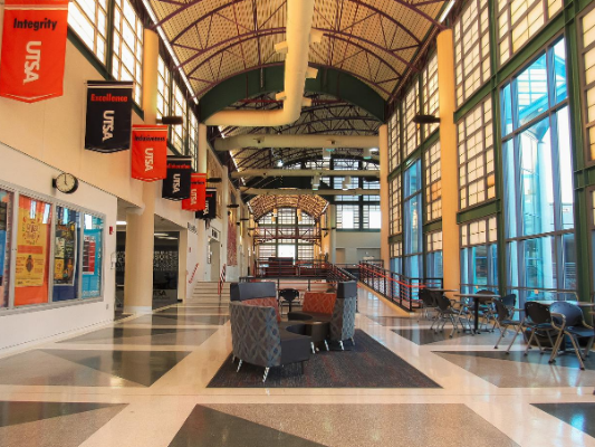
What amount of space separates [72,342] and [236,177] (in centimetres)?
1975

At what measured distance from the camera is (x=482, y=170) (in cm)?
1107

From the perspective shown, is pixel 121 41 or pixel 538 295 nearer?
pixel 538 295

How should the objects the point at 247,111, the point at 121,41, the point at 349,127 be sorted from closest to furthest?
the point at 121,41 → the point at 247,111 → the point at 349,127

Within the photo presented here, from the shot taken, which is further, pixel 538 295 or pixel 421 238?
pixel 421 238

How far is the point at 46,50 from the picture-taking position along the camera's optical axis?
223 inches

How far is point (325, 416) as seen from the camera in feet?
11.5

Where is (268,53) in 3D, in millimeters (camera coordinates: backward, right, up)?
(-16958, -1088, 6370)

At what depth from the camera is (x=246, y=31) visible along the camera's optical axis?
1504cm

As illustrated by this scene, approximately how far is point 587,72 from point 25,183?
871 centimetres

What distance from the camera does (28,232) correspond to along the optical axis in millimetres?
6624

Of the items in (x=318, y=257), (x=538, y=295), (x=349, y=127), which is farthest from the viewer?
(x=318, y=257)

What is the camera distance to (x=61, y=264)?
7740 mm

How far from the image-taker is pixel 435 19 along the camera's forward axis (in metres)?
13.4

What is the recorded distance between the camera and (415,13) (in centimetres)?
1363

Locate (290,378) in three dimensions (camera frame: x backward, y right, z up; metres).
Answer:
(-4.74, -0.07, -1.62)

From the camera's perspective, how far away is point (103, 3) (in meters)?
9.43

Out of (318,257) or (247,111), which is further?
(318,257)

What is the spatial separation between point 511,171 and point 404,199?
786 centimetres

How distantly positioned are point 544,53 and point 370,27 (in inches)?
299

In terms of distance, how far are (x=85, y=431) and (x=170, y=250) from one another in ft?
55.3

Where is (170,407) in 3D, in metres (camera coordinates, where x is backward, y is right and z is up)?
(-3.71, -1.04, -1.50)

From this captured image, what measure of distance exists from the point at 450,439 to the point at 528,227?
289 inches
